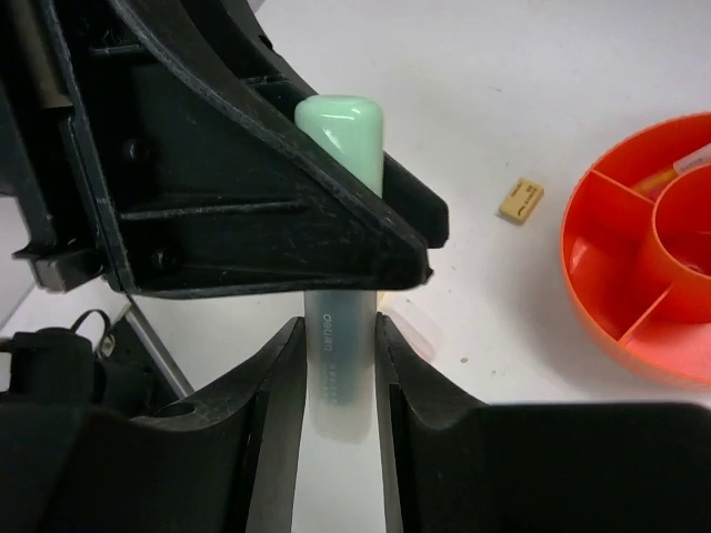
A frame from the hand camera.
How far is the spot at pixel column 656, row 34 from me, looking through this camera?
1) 35.8 centimetres 2) 75.8 centimetres
1
Range to the spot at pixel column 220, row 31?
1) 12.1 centimetres 2) 50.3 centimetres 3) 6.0 centimetres 4) 24.7 centimetres
1
How much deeper does the spot at pixel column 464, row 280 sit in the image than the spot at pixel column 613, row 345?
1) 13.7 centimetres 2) 27.8 centimetres
1
Estimate the distance that separates the spot at pixel column 220, row 31 and the spot at pixel column 444, row 174.
1) 48.2 centimetres 2) 75.2 centimetres 3) 30.8 centimetres 4) 117.4 centimetres
3
What's the depth to the spot at pixel column 444, row 174?
1) 40.5 centimetres 2) 78.2 centimetres 3) 290.7 centimetres 4) 150.8 centimetres
1
